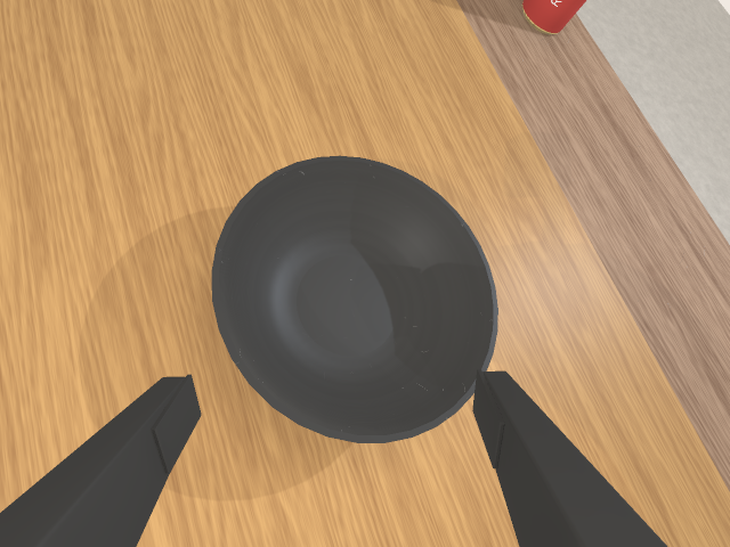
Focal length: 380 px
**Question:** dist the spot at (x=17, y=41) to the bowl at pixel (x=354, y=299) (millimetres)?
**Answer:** Around 239 millimetres

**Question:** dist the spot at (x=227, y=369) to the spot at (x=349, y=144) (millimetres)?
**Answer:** Around 170 millimetres

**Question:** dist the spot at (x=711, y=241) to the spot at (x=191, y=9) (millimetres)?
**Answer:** Around 501 millimetres

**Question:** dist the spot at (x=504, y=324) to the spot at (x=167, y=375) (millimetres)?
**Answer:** Around 203 millimetres

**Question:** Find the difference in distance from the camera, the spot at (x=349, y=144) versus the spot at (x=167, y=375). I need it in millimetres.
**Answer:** Around 89 millimetres

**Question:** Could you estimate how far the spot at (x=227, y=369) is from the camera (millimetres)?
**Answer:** Around 190 millimetres

